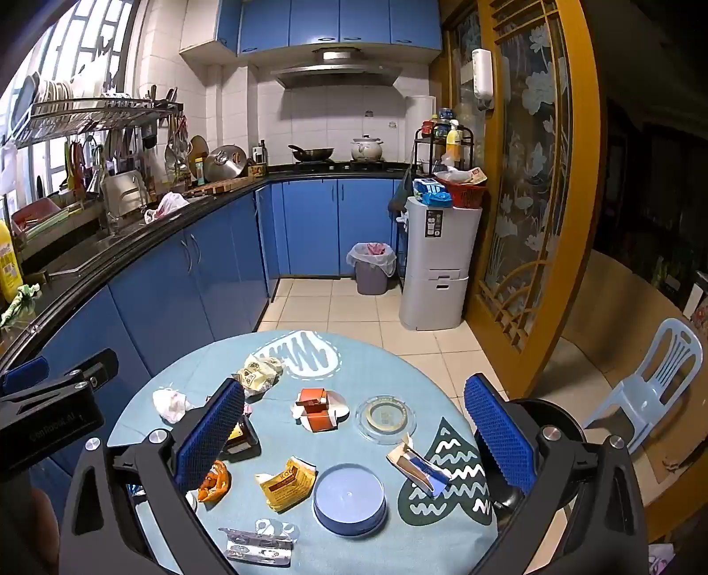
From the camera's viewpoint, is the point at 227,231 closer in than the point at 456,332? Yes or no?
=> yes
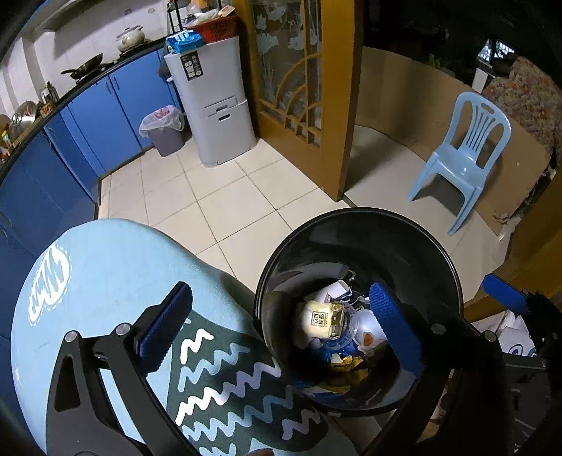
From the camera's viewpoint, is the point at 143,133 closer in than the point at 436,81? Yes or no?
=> no
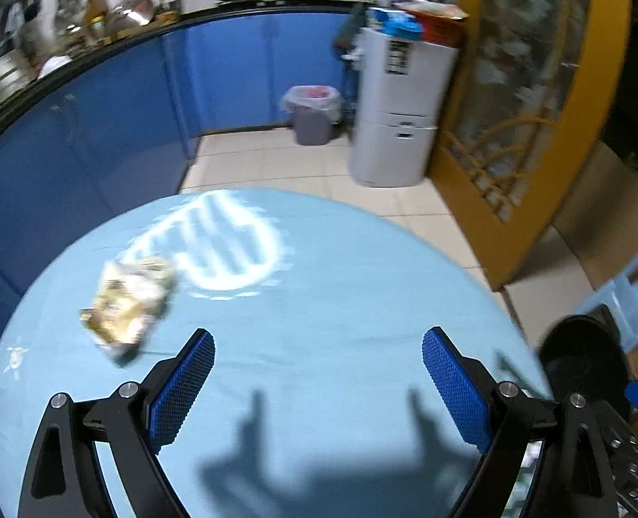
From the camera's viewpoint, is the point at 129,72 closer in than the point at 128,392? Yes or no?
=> no
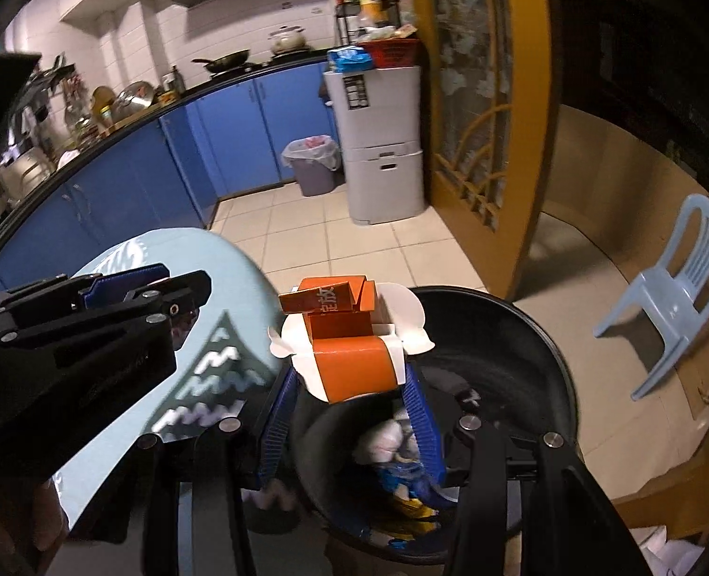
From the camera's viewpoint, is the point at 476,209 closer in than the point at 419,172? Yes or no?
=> yes
